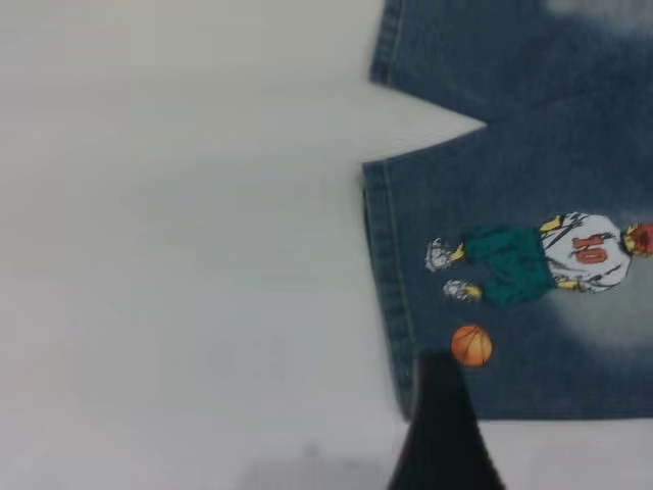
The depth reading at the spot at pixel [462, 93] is 50 cm.
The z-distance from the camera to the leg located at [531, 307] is 43 cm.
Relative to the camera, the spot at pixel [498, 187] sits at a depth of 47 cm.
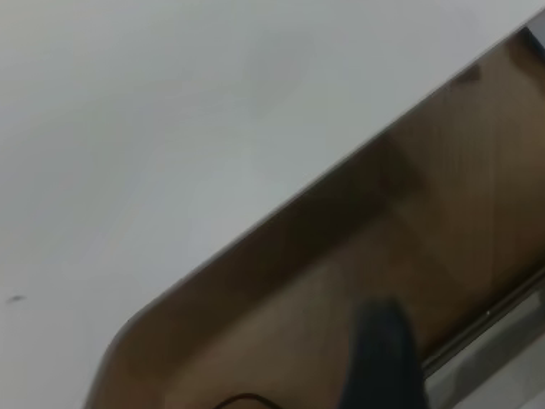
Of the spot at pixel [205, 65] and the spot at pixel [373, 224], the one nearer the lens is the spot at pixel [205, 65].
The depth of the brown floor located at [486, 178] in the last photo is 122 cm.
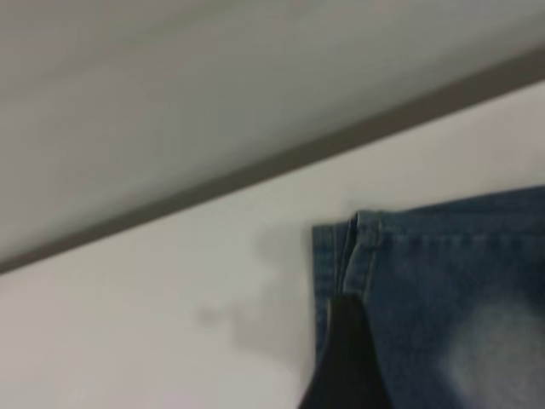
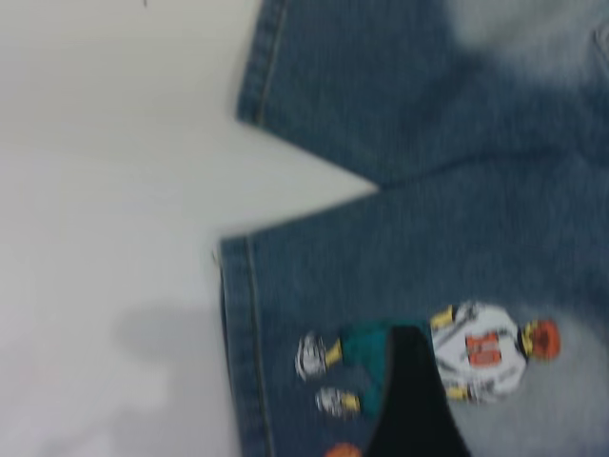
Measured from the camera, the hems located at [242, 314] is 33 cm away.
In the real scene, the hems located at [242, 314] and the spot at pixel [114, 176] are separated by 11 cm, point to point.
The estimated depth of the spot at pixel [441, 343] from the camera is 35 cm.
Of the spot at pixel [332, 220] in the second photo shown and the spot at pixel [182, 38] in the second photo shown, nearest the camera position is the spot at pixel [182, 38] in the second photo shown.
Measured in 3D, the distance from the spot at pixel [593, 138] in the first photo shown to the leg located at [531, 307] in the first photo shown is 15 cm.
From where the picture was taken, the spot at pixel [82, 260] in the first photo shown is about 45 cm away.
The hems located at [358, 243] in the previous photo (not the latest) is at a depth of 38 cm.
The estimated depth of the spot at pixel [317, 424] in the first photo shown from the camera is 40 cm.
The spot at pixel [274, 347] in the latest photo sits 33 cm from the camera.
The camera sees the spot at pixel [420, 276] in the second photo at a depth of 118 cm.
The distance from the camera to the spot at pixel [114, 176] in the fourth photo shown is 34 cm.
